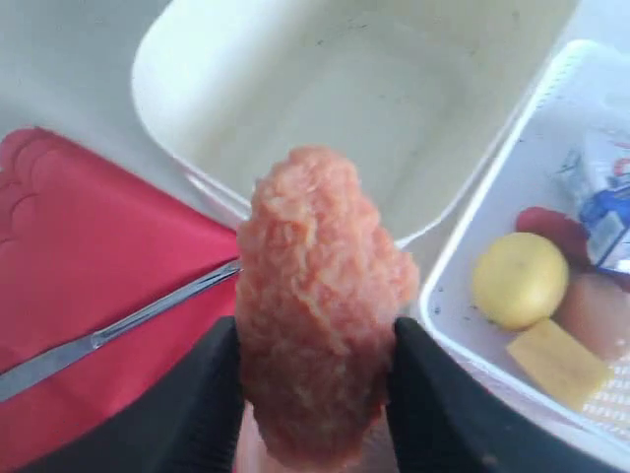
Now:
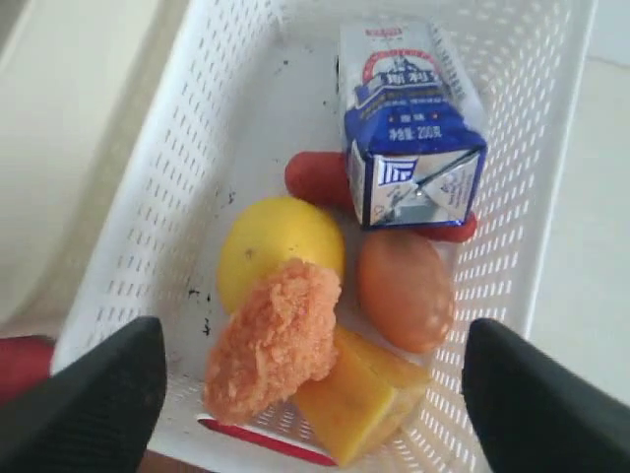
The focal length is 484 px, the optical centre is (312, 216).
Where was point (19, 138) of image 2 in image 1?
[473, 167]
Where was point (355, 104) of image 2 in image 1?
[609, 188]
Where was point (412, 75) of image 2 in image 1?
out of view
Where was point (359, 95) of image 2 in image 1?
[613, 182]
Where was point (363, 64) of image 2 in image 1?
[613, 163]
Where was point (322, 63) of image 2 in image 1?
[548, 147]
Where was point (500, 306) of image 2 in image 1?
out of view
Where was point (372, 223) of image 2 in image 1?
[603, 266]
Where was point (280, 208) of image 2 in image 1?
[536, 240]
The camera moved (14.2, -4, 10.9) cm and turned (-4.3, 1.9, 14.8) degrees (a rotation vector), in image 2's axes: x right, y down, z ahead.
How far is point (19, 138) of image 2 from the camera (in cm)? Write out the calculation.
Match in image 1: (473, 167)
Lens distortion: small
Corrected for the turn = (473, 167) rotated by (4.3, -1.9, -14.8) degrees = (435, 93)
Shift in x = 435 - 19 = 416 px
Pixels from centre = 435 - 312 = 123 px
Depth = (focal length * move right - pixels from centre * move ahead) / shift = (484 * 14.2 - 123 * 10.9) / 416 = (6872.8 - 1340.7) / 416 = 5532.1 / 416 = 13.3 cm
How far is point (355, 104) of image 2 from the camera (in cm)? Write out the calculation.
Match in image 1: (609, 188)
Lens distortion: small
Corrected for the turn = (609, 188) rotated by (4.3, -1.9, -14.8) degrees = (570, 80)
Shift in x = 570 - 355 = 215 px
Pixels from centre = 570 - 312 = 258 px
Depth = (focal length * move right - pixels from centre * move ahead) / shift = (484 * 14.2 - 258 * 10.9) / 215 = (6872.8 - 2812.2) / 215 = 4060.6 / 215 = 18.9 cm
